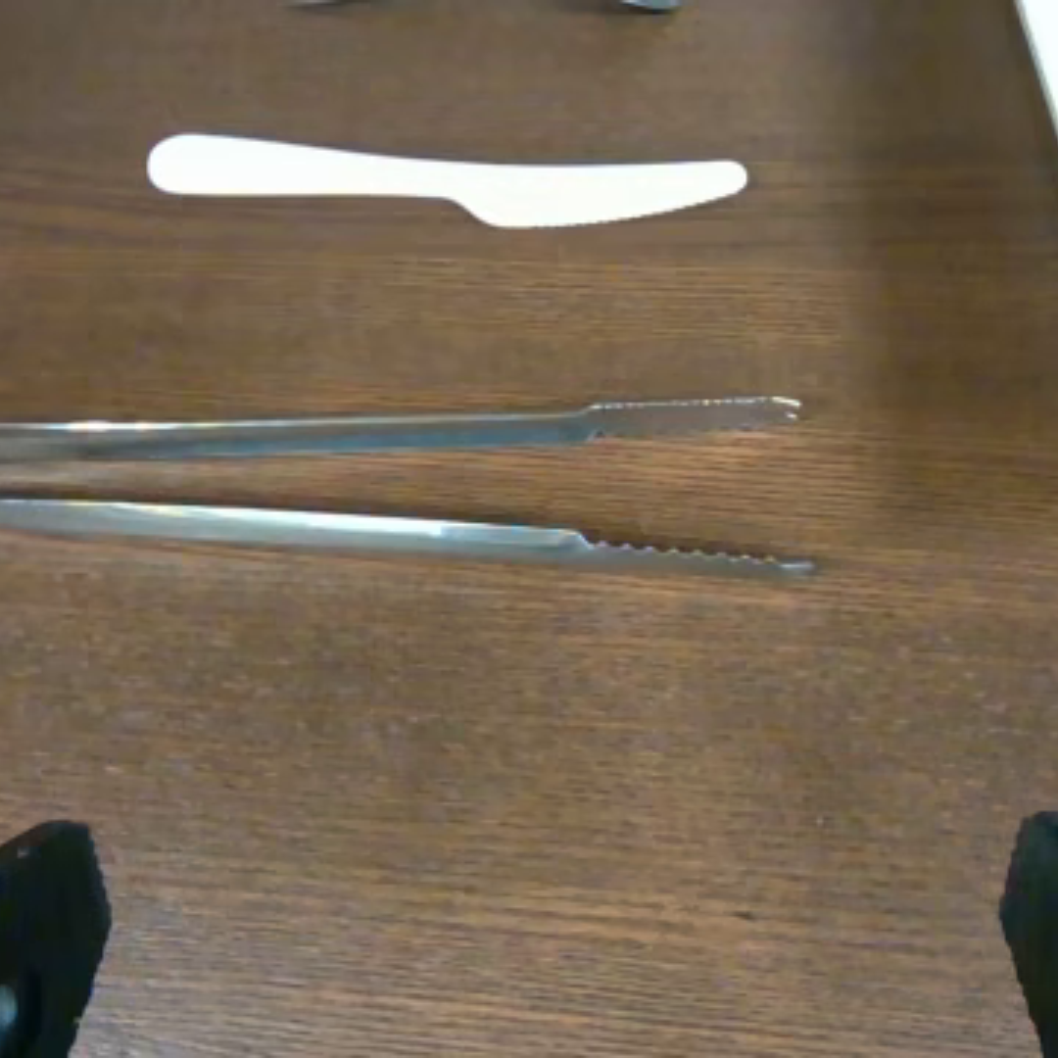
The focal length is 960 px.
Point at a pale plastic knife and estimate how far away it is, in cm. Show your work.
Location: (521, 195)
Opposite edges: (147, 170), (711, 200)
Span in pixels = sqrt((711 - 147)**2 + (200 - 170)**2) = 565 px
Real span ~ 17.0 cm
Distance from the camera = focal length * real span / span in pixels = 960 * 17.0 / 565 = 28.9 cm
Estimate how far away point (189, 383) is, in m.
0.25
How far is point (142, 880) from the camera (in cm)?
19.3
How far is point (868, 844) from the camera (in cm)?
18.2
